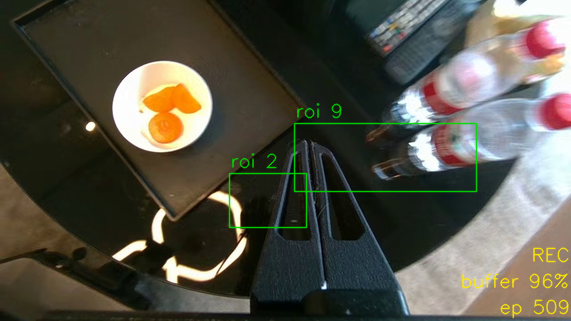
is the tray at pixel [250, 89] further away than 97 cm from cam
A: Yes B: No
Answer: B
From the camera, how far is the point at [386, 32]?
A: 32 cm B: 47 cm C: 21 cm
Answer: B
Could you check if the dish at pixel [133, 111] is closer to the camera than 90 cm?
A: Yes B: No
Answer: A
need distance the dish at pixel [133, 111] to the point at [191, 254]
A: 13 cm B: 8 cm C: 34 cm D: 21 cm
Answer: D
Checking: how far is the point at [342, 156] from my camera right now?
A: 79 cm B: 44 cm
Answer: B
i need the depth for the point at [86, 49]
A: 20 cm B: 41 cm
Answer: B
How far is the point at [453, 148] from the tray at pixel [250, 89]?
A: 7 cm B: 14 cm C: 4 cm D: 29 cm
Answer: D
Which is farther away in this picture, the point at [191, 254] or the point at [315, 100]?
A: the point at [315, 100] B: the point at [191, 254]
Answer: A
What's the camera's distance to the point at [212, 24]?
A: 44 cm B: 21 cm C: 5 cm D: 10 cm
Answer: A
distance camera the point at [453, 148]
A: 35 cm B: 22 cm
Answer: A
